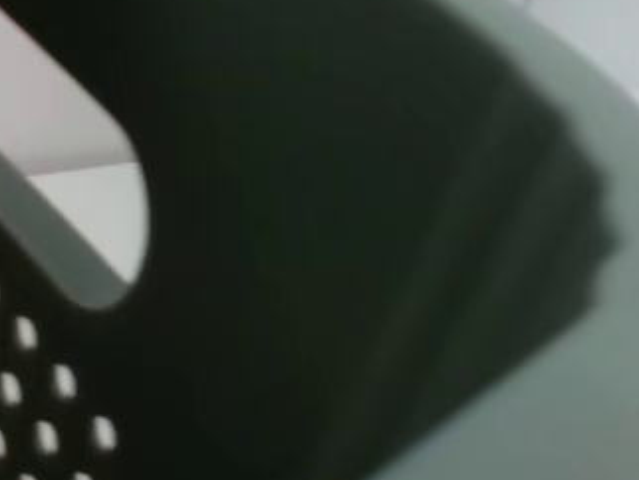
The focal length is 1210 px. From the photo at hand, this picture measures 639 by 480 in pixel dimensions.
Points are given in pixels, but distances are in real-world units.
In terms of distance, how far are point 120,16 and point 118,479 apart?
0.06 meters

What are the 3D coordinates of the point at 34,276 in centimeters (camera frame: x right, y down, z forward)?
(-3.7, 0.5, 15.9)

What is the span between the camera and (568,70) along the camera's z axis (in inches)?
3.92

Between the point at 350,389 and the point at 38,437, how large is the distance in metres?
0.06

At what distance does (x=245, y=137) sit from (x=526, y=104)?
0.122 feet

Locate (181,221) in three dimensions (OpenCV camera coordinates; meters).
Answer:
(-0.015, -0.002, 0.135)

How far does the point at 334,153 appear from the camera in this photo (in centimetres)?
11.6

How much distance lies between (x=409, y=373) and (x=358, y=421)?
1.1 centimetres

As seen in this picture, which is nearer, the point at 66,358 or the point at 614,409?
the point at 614,409

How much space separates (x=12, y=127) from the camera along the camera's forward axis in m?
0.38

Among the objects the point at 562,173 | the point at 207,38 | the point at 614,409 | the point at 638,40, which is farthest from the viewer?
the point at 638,40

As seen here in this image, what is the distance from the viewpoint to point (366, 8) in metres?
0.11

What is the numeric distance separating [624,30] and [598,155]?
55.5 centimetres

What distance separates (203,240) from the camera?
5.25 inches

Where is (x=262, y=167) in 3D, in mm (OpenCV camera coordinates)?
(-6, -7, 124)

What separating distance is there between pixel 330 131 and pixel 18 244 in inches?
2.42

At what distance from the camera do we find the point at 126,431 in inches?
5.93

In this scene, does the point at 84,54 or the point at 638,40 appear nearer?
the point at 84,54

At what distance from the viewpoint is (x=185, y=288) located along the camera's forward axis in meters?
0.14

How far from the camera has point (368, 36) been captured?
11.1cm

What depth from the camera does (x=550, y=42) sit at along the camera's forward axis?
10.3 cm

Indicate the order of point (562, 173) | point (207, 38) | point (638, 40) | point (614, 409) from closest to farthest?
point (614, 409)
point (562, 173)
point (207, 38)
point (638, 40)
